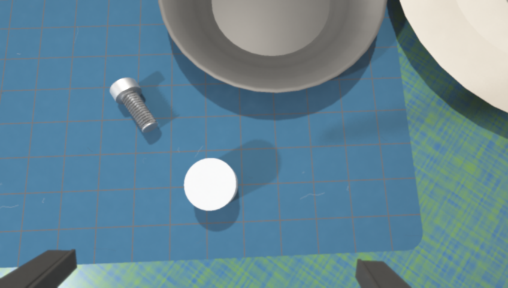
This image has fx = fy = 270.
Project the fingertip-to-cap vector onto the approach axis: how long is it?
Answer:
The cap lies ahead of the gripper tips, along the gripper axis, by 7.1 cm.
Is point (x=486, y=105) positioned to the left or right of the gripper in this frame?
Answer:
The side of the gripper that point (x=486, y=105) is on is the right.
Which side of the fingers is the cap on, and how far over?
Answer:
The TCP must translate sideways to align with the cap, by 1.3 cm to the left.
